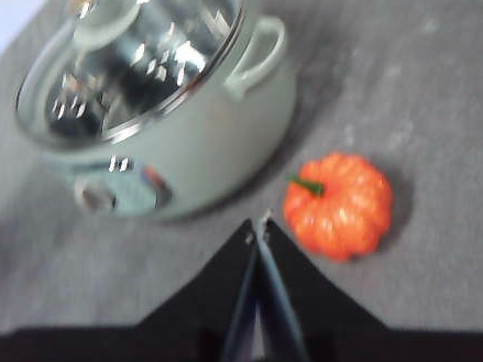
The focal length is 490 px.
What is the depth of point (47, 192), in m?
0.60
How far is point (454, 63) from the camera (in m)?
0.46
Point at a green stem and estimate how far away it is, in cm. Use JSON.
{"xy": [317, 187], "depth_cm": 37.0}
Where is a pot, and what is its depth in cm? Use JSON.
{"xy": [179, 35], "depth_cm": 53.8}
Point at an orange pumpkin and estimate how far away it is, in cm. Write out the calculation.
Pixel: (339, 197)
Edge pixels: (284, 198), (390, 214)
Size in the image = √((390 - 284)² + (214 - 198)²) = 107 px
Real size ≈ 7.9 cm
Distance from the camera = focal length · real size / size in the image = 490 · 7.9 / 107 = 36.2 cm
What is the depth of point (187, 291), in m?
0.09
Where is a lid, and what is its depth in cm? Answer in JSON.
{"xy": [87, 76], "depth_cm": 54.2}
